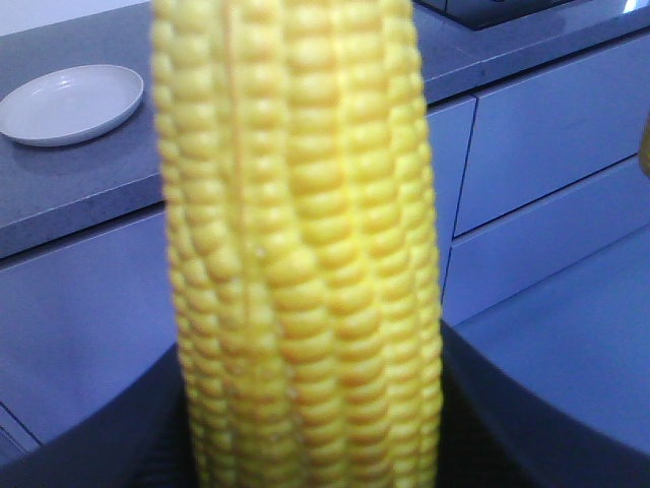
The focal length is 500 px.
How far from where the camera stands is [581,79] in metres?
1.013

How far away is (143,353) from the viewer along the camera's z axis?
0.782m

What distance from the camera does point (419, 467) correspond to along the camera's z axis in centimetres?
9.1

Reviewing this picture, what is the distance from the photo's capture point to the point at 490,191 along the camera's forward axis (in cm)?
110.3

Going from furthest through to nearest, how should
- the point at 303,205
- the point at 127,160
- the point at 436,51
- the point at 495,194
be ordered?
the point at 495,194 → the point at 436,51 → the point at 127,160 → the point at 303,205

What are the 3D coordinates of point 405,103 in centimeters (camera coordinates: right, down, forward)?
(1.5, -1.9, 8.0)

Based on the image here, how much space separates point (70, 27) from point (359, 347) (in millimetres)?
1188

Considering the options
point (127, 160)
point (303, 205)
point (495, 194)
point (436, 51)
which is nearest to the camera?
point (303, 205)

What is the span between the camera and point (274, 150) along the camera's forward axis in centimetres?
7.2

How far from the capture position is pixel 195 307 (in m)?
0.079

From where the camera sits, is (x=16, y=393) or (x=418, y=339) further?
(x=16, y=393)

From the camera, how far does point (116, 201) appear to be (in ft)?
2.181

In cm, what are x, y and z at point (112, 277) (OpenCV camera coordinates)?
(-28.5, 7.5, 71.8)

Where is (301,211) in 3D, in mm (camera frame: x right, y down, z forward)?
(-2, -2, 73)

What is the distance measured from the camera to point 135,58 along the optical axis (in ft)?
3.053

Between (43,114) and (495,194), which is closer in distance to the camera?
(43,114)

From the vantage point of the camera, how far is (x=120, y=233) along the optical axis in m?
0.673

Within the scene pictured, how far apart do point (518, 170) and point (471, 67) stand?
21.0 centimetres

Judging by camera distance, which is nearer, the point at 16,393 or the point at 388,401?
the point at 388,401

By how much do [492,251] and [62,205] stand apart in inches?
39.77

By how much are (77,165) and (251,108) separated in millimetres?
701

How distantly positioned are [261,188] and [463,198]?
1053 millimetres
